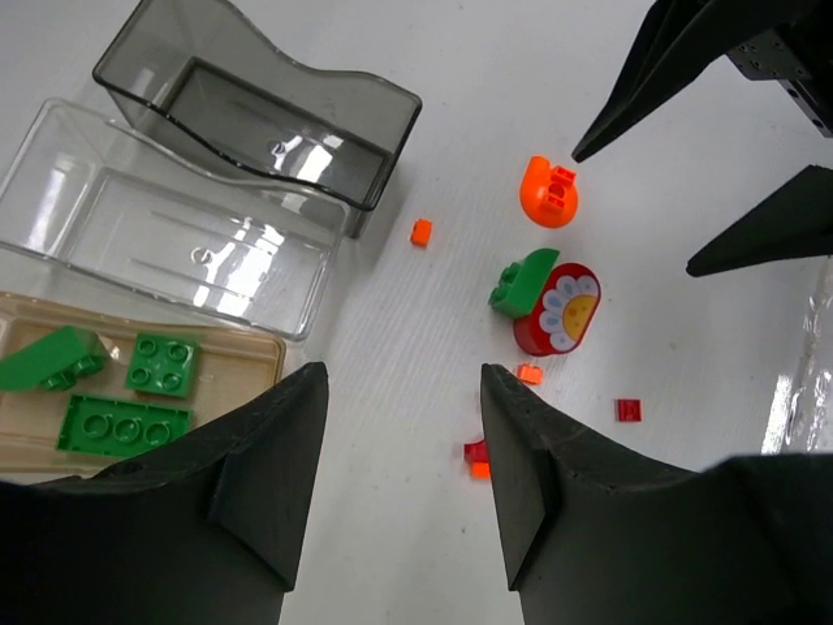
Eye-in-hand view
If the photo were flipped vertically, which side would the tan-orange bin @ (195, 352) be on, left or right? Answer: left
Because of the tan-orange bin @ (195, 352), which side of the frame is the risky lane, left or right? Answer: left
